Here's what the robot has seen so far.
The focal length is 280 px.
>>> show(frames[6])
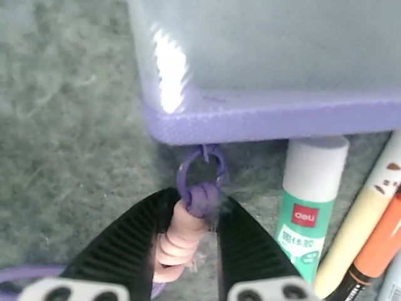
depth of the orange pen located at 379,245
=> 0.120 metres
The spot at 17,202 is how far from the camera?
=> 0.125 metres
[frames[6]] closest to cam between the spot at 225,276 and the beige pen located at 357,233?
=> the spot at 225,276
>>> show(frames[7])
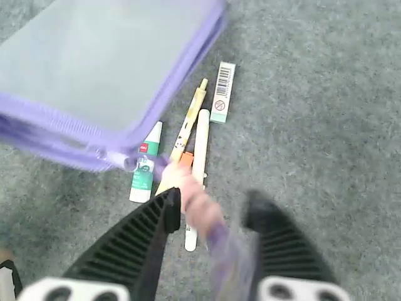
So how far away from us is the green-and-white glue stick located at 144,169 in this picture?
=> 0.277 metres
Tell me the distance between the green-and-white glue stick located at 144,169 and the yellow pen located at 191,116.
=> 0.071 metres
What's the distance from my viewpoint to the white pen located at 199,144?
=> 0.287 metres
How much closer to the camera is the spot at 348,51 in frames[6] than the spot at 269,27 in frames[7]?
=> 0.207 metres
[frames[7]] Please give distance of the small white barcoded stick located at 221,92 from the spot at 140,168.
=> 0.111 metres
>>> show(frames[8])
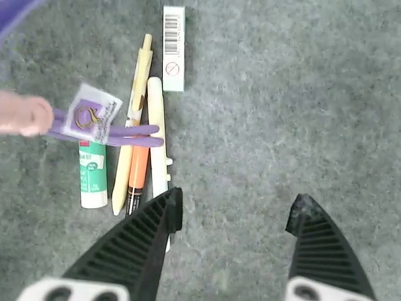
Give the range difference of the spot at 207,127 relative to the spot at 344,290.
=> 0.157 metres
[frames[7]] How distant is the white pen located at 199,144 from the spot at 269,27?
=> 0.149 metres
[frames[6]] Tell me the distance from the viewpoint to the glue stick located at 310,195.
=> 0.102 metres
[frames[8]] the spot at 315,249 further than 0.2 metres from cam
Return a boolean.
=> false
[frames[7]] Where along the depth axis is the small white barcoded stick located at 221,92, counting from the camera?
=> 0.285 metres
